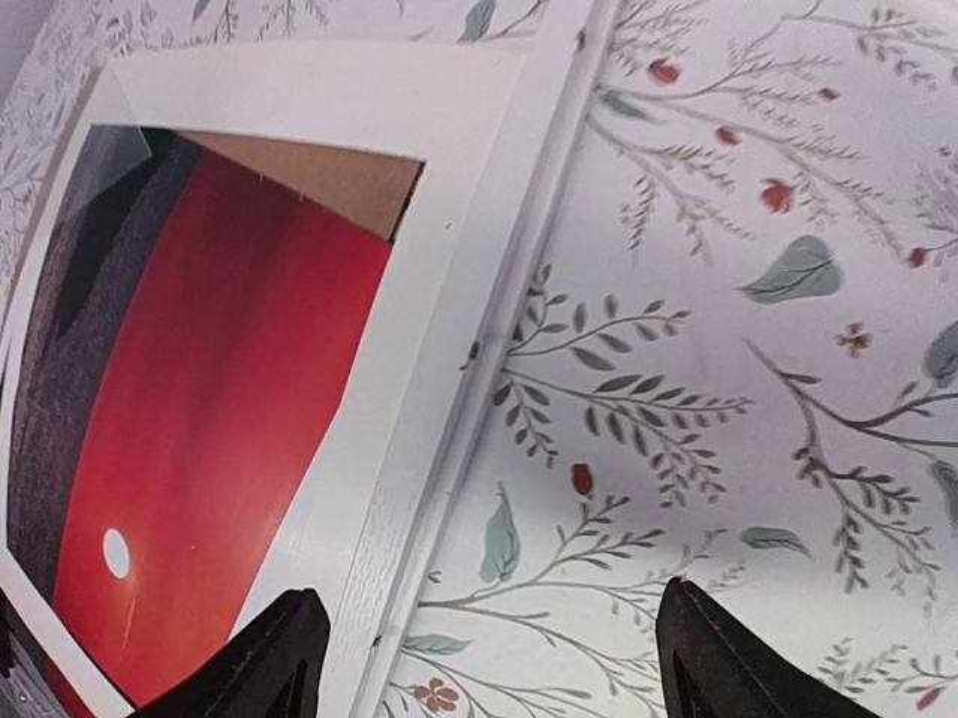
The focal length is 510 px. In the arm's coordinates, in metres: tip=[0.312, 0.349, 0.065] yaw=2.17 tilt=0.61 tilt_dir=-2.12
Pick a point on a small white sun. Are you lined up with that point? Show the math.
Small white sun: at (114, 545)
Where the gripper would land if lowered vertically: (538, 548)
Offset right in the image ≈ -0.209 m
Offset up in the image ≈ -0.027 m
Image right, in the arm's axes = (cos(yaw), sin(yaw)) = (cos(2.17), sin(2.17)) = (-0.564, 0.826)
Image up, in the arm's axes = (-sin(yaw), cos(yaw)) = (-0.826, -0.564)
Move = offset right · image right + offset up · image up = -0.209 · (-0.564, 0.826) + (-0.027) · (-0.826, -0.564) = (0.140, -0.157) m
Goal = tip + move = (0.312, 0.349) + (0.140, -0.157) = (0.452, 0.192) m
Length of the move = √(0.140² + (-0.157)²) = 0.210 m
Lined up (within 0.02 m)? 0.210 ≥ 0.02, so no
